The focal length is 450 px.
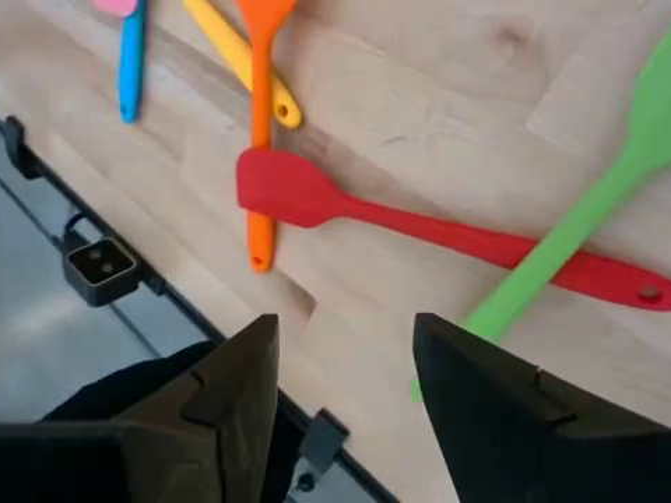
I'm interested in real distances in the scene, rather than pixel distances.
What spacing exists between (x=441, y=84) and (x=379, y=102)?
3.1 cm

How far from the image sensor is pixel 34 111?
15.84 inches

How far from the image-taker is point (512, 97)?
189mm

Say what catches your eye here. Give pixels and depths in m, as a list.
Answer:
- red silicone spatula [453, 242]: 0.209 m

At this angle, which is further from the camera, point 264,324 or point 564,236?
point 564,236

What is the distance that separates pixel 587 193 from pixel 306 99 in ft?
0.452

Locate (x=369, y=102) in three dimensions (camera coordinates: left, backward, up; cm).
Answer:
(-1.6, -22.2, 7.2)

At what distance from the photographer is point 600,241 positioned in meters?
0.189

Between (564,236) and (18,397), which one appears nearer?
(564,236)

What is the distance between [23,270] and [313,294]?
119.06 inches

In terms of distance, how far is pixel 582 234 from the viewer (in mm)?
178

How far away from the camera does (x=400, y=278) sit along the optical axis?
0.244 m

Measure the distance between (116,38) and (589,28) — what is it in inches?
11.23

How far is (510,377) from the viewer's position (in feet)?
0.242

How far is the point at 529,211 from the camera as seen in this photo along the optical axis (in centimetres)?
20.0

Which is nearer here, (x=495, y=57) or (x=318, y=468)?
(x=495, y=57)

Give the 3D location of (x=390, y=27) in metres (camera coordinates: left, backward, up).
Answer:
(-0.024, -0.205, 0.100)

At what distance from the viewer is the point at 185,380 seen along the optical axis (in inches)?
2.74
